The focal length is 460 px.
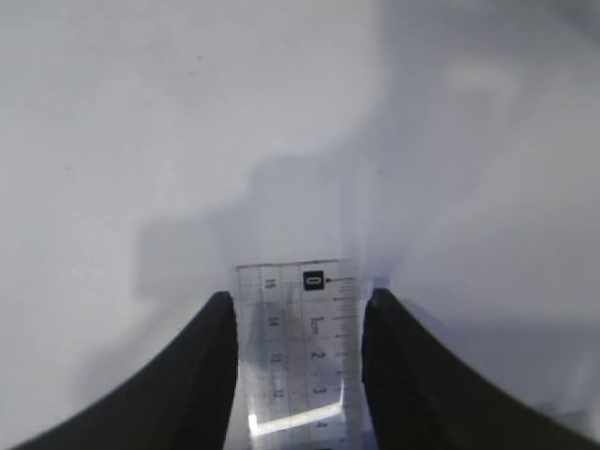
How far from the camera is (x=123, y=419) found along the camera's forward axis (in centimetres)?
6.6

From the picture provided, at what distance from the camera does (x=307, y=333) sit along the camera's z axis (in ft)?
0.435

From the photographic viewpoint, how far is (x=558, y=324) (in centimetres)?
13.6

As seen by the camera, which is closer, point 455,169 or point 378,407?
point 378,407

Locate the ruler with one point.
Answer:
(302, 348)

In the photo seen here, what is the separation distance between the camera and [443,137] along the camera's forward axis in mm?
132

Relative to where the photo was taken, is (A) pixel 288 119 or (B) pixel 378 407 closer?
(B) pixel 378 407

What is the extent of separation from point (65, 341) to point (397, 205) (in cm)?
10.6

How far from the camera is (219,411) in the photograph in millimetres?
97

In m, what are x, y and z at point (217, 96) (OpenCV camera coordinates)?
(-0.024, -0.032, 0.132)

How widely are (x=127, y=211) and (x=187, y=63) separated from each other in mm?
46

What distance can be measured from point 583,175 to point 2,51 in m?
0.169

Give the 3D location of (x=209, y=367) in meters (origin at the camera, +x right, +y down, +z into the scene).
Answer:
(-0.017, 0.030, 0.088)

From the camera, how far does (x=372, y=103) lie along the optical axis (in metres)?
0.131

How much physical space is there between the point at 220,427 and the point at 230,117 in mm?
80

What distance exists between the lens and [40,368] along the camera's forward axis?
0.139 meters

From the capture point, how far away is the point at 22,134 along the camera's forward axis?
13.3 centimetres
